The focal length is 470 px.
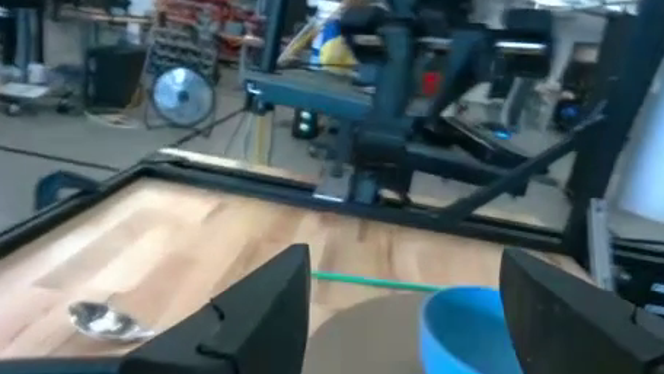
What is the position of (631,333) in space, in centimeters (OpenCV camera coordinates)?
(4.2, 2.1, 6.3)

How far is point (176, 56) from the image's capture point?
12.212ft

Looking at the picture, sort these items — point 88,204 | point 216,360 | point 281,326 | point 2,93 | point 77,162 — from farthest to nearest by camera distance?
point 2,93 > point 77,162 > point 88,204 > point 281,326 > point 216,360

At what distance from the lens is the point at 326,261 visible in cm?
50.4

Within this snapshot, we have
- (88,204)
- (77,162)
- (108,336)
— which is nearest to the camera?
(108,336)

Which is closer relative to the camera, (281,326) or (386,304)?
(281,326)

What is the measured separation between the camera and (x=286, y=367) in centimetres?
8.5

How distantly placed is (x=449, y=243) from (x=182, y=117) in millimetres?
3106

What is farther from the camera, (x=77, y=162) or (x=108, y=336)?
(x=77, y=162)

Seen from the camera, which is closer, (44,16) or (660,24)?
(660,24)

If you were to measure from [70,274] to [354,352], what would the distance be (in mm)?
249

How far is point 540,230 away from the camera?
0.70 meters

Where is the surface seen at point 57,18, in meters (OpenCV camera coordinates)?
(-2.091, -1.294, 3.740)

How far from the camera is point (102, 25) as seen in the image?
3.84m

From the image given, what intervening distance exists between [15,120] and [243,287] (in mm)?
3355

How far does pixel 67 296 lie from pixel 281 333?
14.69 inches

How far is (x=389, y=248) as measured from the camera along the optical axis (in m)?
0.55

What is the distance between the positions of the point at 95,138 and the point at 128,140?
17.5 centimetres

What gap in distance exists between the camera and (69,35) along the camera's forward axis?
12.482 feet

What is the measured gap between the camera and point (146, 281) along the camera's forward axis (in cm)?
42.0

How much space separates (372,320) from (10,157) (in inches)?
102.93

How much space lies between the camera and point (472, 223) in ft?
2.29

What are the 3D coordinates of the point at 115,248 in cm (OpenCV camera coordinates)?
(-20.3, 5.8, 46.0)
